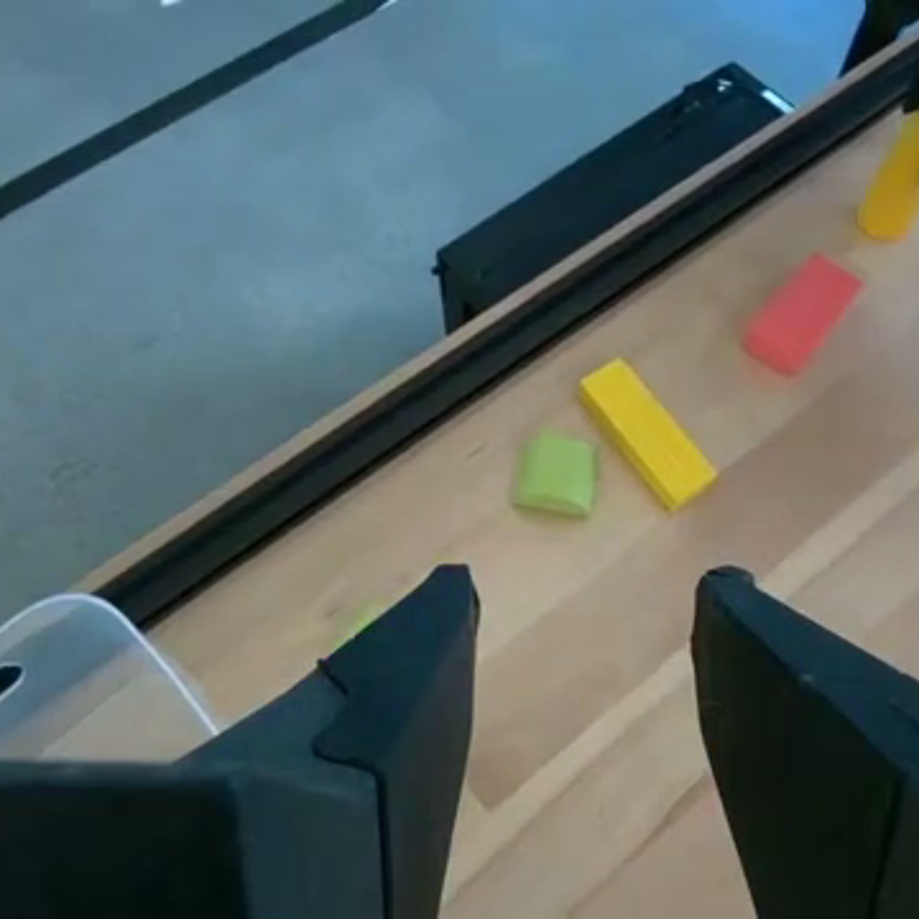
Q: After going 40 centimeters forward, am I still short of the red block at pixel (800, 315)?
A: No.
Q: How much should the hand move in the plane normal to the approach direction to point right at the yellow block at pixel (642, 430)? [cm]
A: 5.1 centimeters to the right; 5.6 centimeters down.
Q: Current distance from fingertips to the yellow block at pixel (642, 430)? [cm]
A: Approx. 27.3 centimeters.
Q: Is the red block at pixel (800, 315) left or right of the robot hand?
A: Right.
